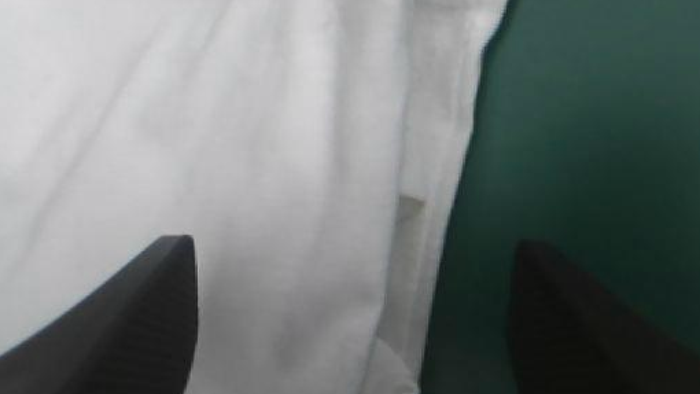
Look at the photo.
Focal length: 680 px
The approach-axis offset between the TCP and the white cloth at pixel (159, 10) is 7.6 cm.
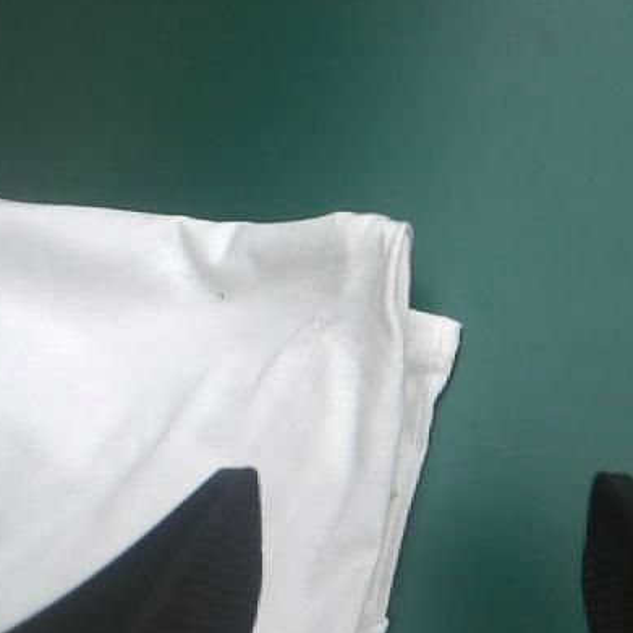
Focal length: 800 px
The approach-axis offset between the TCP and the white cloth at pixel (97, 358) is 17.7 cm.
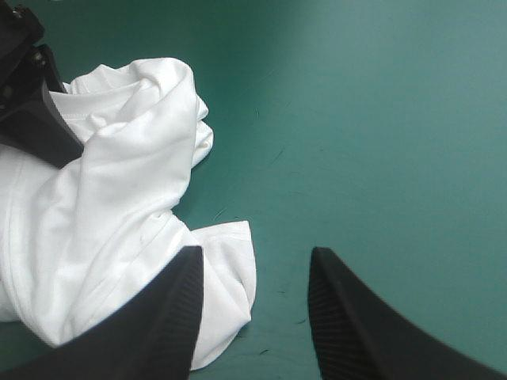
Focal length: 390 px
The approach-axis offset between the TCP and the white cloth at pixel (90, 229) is 12.7 cm.
